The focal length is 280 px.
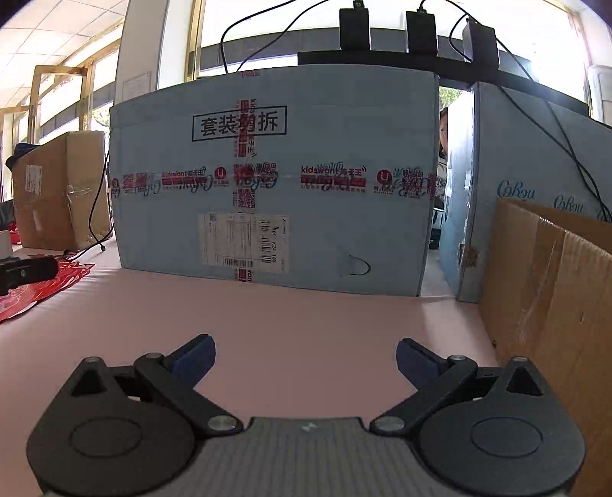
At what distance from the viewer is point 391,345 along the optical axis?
0.830 ft

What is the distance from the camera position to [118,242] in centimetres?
39.9

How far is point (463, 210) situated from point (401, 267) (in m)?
0.111

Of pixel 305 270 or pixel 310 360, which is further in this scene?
pixel 305 270

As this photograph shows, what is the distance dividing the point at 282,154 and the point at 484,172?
0.776 ft

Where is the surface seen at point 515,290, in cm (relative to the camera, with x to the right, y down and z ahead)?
(18.1, 1.7, 20.1)

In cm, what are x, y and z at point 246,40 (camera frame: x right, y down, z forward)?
(-72.8, -278.1, 255.0)

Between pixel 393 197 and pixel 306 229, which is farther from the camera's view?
pixel 306 229

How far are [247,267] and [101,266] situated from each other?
30.6cm

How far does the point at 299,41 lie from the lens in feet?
8.575

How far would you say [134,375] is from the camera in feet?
0.245

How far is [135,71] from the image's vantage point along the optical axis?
1.421 meters

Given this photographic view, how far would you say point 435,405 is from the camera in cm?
6.0

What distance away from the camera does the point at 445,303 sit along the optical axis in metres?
0.326

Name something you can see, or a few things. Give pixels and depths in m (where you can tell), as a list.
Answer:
- brown open box [555,291]
- large pale blue carton [275,180]: 0.323 m

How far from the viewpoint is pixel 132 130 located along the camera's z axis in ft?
1.080

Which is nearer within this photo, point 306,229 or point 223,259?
point 306,229

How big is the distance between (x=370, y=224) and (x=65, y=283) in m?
0.475
